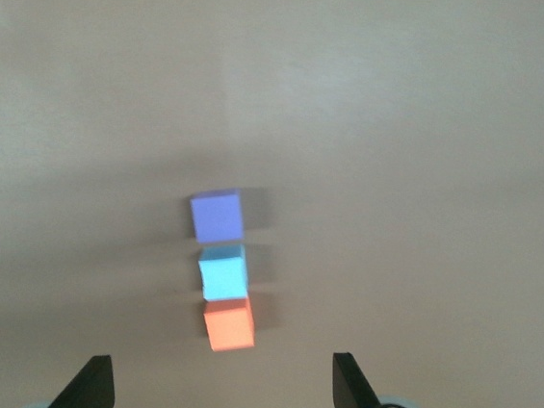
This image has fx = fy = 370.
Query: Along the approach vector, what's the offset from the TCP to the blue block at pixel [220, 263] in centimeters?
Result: 35.3
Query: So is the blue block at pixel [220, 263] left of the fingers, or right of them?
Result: left
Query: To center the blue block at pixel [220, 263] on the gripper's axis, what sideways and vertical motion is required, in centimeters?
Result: left: 2.3, then down: 3.6
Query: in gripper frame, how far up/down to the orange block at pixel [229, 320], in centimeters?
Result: down: 12.5
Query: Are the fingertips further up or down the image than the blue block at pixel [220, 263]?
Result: down
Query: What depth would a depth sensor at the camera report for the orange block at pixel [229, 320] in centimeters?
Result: 54.2
